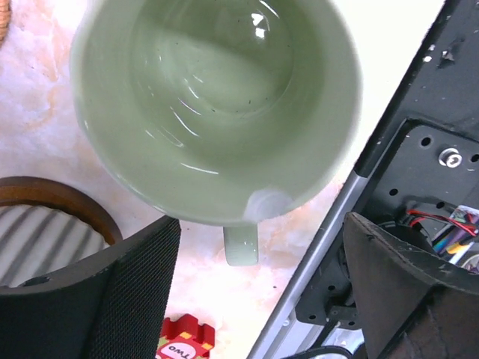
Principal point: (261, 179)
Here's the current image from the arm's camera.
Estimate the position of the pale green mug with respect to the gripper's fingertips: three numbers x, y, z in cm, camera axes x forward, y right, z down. (3.0, -2.4, -7.4)
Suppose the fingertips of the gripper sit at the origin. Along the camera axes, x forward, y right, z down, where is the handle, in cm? (-1.5, -0.9, 0.4)
